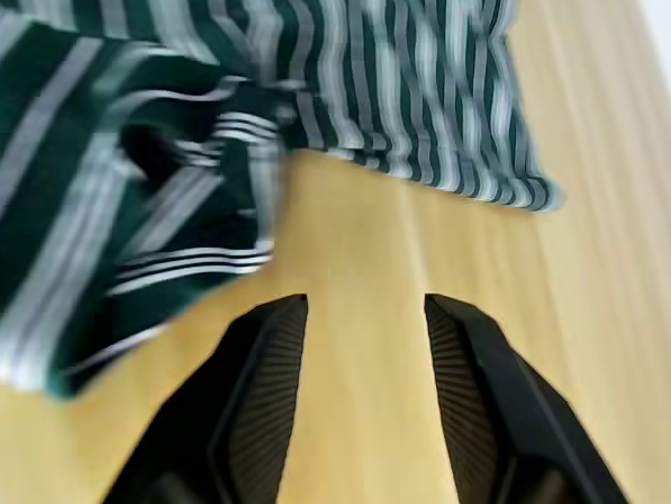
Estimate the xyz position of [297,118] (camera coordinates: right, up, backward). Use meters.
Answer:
(-0.019, 0.068, -0.180)

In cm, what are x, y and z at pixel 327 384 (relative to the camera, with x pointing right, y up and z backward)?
(-0.4, -6.2, -15.6)

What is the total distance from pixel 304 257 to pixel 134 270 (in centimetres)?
7.2

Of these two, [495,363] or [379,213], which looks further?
[379,213]

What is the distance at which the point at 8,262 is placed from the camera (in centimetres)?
10.0

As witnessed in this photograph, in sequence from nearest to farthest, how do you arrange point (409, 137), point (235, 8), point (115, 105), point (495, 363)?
point (495, 363), point (115, 105), point (235, 8), point (409, 137)

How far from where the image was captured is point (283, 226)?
16.3cm

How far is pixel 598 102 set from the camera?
1.297 feet

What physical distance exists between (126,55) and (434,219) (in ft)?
0.596

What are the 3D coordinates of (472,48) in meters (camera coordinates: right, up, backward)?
(0.107, 0.157, -0.278)

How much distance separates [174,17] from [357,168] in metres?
0.107

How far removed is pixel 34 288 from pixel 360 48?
0.671ft

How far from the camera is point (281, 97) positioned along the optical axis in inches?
6.96

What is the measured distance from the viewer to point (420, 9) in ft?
0.835

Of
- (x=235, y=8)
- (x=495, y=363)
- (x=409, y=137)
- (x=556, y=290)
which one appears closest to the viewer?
(x=495, y=363)

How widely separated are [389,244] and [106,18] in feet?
0.527

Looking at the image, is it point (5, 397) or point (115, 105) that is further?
point (115, 105)

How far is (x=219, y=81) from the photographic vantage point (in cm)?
15.1

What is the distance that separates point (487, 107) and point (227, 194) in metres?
0.230

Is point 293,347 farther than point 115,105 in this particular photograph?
No

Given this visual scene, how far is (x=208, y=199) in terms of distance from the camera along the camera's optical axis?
0.140 meters

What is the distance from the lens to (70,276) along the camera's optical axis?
10.7 cm

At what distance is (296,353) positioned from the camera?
8.6 cm
